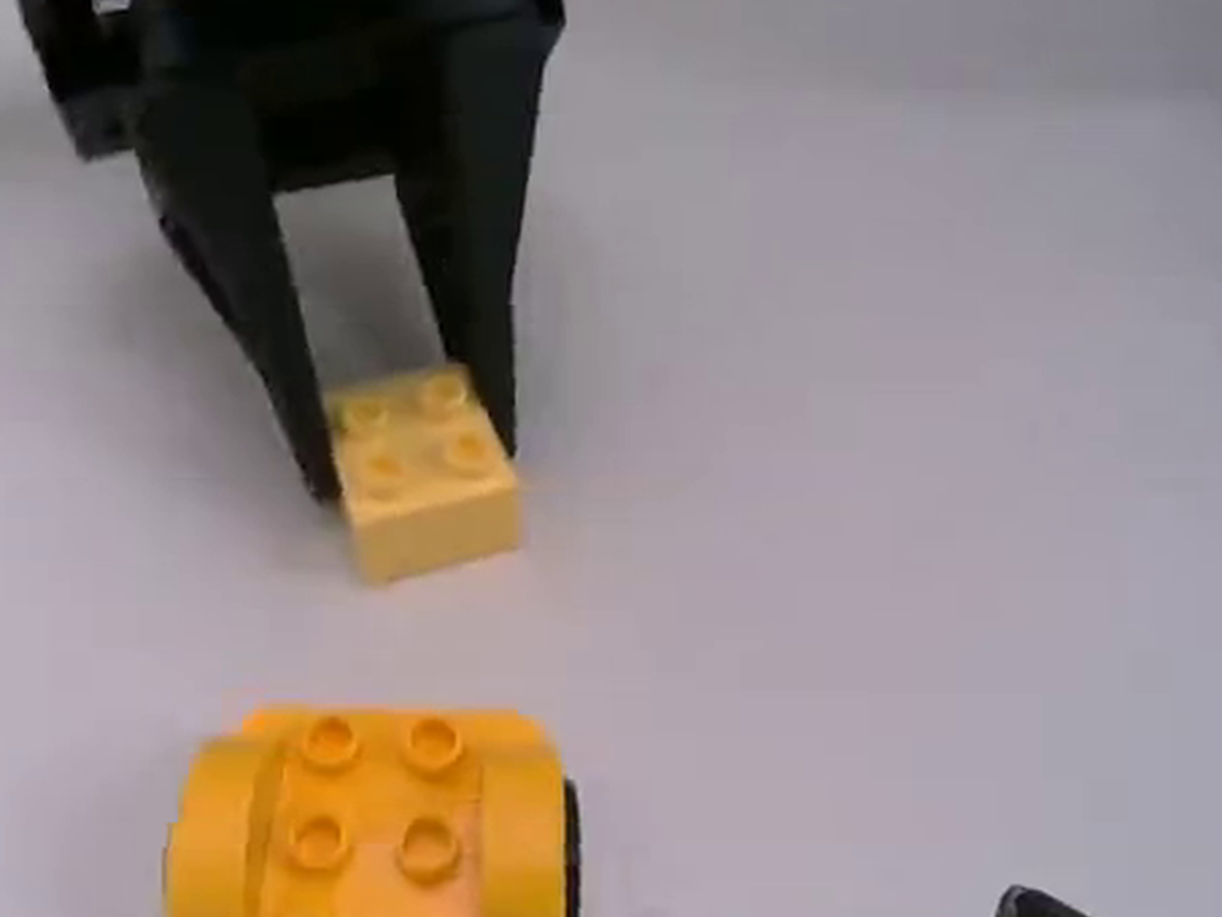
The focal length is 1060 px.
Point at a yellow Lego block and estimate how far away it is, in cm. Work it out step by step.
Pixel: (427, 476)
Edges: (401, 379), (448, 565)
Span in the image = sqrt((448 - 401)^2 + (565 - 379)^2) = 192 px
Physical span ≈ 3.9 cm
Distance from the camera = focal length * physical span / span in the image = 1060 * 3.9 / 192 = 21.5 cm
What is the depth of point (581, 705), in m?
0.19
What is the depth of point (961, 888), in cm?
17.1
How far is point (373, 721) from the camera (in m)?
0.17
